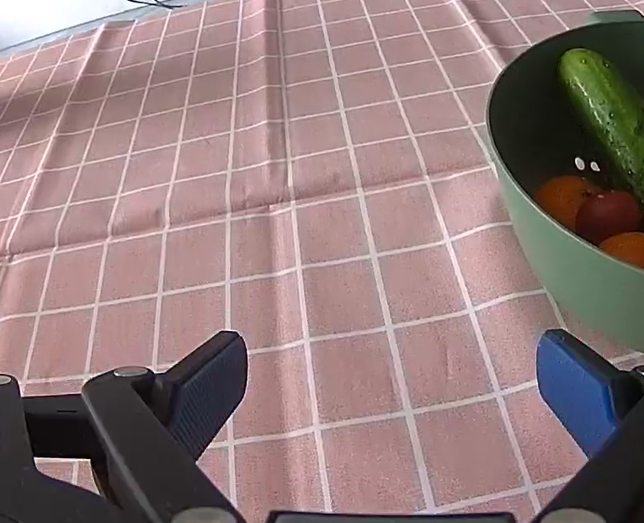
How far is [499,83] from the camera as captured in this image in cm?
26.9

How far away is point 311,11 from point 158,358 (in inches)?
14.22

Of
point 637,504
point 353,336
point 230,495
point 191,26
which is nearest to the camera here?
point 637,504

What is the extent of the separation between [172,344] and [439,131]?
20.4cm

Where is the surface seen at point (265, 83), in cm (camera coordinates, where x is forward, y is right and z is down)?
(45.1, -4.3, -13.0)

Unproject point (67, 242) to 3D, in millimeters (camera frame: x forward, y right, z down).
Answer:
(368, -158, -9)

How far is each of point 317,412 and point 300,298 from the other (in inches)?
2.55

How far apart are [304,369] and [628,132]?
18.1cm

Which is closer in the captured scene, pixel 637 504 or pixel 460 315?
pixel 637 504

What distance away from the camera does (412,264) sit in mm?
309

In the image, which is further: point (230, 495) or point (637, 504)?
point (230, 495)

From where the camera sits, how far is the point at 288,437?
258 mm

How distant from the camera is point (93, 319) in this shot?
0.322m

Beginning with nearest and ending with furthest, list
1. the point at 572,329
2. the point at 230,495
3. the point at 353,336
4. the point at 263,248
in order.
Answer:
the point at 230,495
the point at 572,329
the point at 353,336
the point at 263,248

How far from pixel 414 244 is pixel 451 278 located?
0.030 meters

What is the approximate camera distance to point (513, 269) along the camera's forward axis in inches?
11.56

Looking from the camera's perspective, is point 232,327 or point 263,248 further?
point 263,248

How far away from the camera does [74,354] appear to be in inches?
12.12

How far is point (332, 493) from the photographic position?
0.779ft

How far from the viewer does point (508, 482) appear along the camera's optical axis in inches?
8.87

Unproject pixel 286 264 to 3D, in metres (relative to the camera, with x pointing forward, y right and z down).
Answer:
(0.325, -0.018, 0.002)

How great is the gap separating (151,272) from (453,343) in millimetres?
167

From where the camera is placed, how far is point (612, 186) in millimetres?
268
